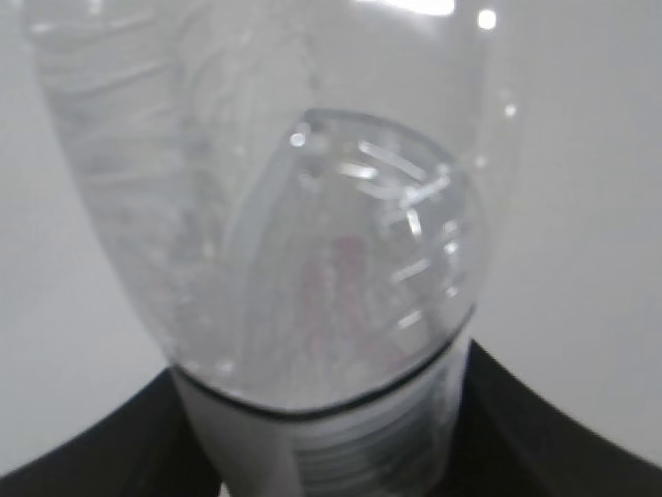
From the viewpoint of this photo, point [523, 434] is 7.2 cm away.
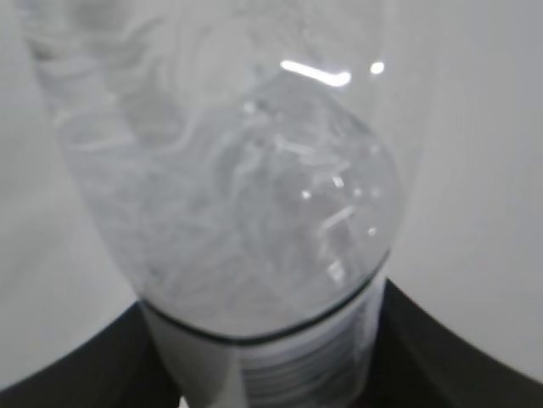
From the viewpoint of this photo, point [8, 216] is 22.4 cm away.
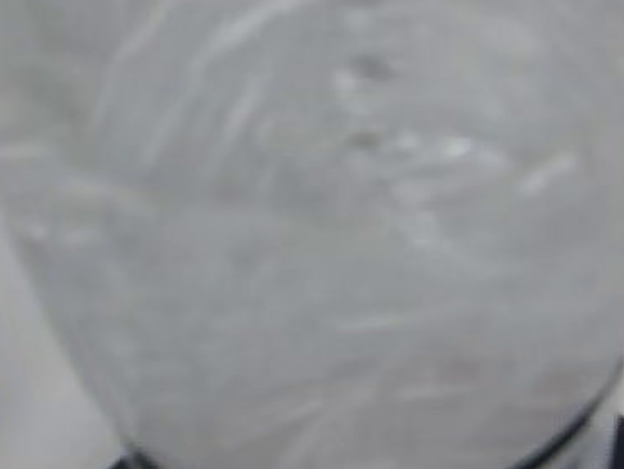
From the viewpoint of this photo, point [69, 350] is 30.2 cm away.
